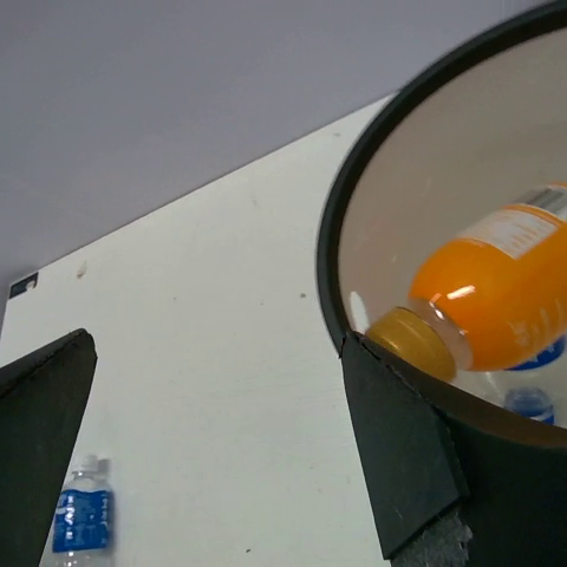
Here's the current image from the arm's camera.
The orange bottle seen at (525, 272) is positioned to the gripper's right.
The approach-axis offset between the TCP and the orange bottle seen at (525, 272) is 4 centimetres.
